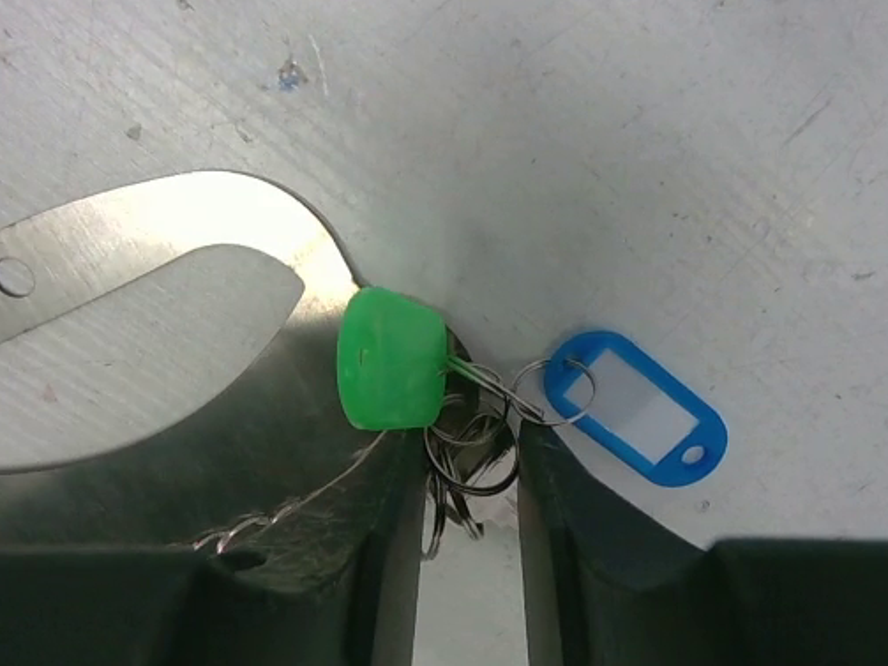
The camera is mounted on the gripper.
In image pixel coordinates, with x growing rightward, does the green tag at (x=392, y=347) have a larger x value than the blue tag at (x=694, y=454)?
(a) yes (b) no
b

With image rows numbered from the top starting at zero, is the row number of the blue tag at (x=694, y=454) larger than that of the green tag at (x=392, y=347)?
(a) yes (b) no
a

